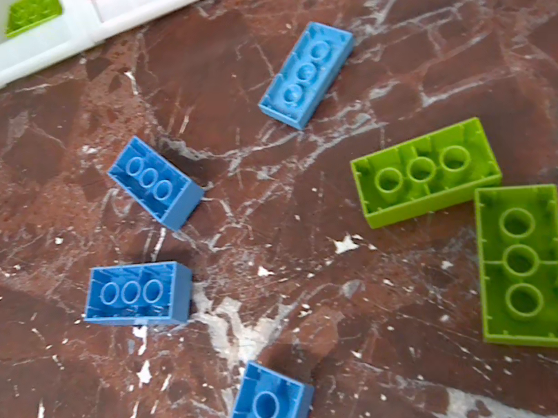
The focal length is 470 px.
> Suppose the gripper picks items starting from the bottom of the frame and working up. Which of the blue brick @ x=298, y=89 or the lime green lego @ x=422, y=175 does it pick second?
the blue brick
> Cutting away the image from the bottom up, is the blue brick @ x=298, y=89 gone before the lime green lego @ x=422, y=175?
no
> If the robot kept only the left half of the image, would the lime green lego @ x=422, y=175 still be visible?
no
> If a text caption were centered exactly between the lime green lego @ x=422, y=175 and the blue brick @ x=298, y=89, on which side of the caption would the lime green lego @ x=422, y=175 be: right or left?
right
